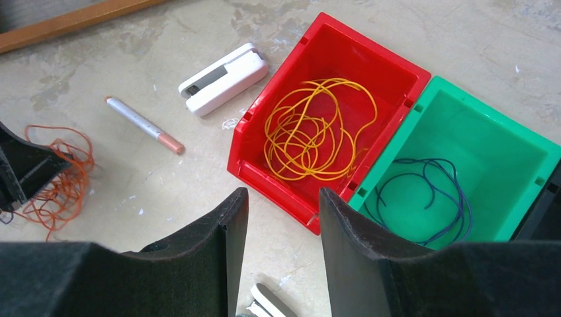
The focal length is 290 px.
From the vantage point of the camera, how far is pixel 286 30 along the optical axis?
1.176ft

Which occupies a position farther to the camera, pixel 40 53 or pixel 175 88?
pixel 40 53

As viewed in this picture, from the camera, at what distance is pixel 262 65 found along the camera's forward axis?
32.7cm

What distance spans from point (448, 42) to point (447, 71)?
37 mm

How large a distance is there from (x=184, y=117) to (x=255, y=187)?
0.445 feet

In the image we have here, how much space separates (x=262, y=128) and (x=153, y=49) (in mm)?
204

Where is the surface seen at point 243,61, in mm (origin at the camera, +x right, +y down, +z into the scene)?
(-49, -116, 328)

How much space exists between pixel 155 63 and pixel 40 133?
0.179 meters

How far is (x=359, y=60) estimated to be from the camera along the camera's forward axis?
0.281 m

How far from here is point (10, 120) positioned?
0.381 meters

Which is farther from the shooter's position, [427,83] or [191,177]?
[191,177]

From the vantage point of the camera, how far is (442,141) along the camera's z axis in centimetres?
31.4

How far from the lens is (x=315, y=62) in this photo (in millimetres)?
296

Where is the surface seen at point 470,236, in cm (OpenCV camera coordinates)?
(17.0, 6.7, 26.2)

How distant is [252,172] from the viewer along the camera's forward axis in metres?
0.293

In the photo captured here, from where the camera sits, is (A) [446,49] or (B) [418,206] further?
(A) [446,49]

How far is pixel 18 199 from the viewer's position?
0.894 feet
